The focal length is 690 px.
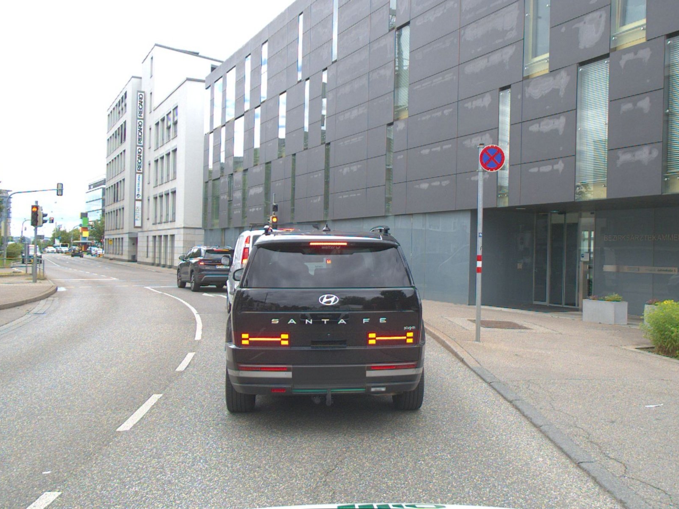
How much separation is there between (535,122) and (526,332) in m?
7.27

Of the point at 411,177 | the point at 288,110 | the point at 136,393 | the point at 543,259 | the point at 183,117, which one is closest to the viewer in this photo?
the point at 136,393

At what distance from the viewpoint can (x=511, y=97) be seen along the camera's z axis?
18.9 meters

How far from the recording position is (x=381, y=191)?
25505 millimetres

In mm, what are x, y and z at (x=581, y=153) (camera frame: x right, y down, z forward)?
(5893, -2352, 16528)

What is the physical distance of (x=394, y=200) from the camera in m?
24.5

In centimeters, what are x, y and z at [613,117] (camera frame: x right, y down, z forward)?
(626, -300, 1553)

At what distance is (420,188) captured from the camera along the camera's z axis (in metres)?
22.9

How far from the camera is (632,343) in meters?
11.6

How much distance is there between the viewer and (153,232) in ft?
220

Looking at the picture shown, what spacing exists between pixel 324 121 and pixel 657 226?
1625 centimetres

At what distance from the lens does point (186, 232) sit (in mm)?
55126

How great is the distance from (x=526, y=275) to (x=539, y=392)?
1464 centimetres

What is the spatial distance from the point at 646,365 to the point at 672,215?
984 cm

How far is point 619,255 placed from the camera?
62.3 ft

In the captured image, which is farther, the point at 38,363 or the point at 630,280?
the point at 630,280

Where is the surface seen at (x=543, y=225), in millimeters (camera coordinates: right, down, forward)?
(6491, -870, 21667)

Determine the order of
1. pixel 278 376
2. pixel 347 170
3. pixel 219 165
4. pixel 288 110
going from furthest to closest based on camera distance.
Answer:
1. pixel 219 165
2. pixel 288 110
3. pixel 347 170
4. pixel 278 376

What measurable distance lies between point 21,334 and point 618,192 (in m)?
13.0

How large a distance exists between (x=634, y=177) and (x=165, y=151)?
53.1 metres

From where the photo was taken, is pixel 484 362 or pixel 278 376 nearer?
pixel 278 376

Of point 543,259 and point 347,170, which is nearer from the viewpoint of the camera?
point 543,259

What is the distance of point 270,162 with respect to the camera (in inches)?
1464
